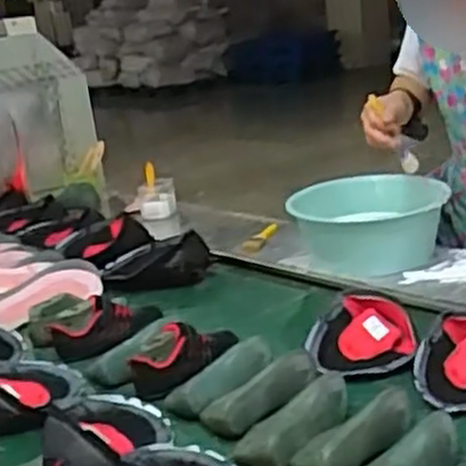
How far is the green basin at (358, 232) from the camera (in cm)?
162.3
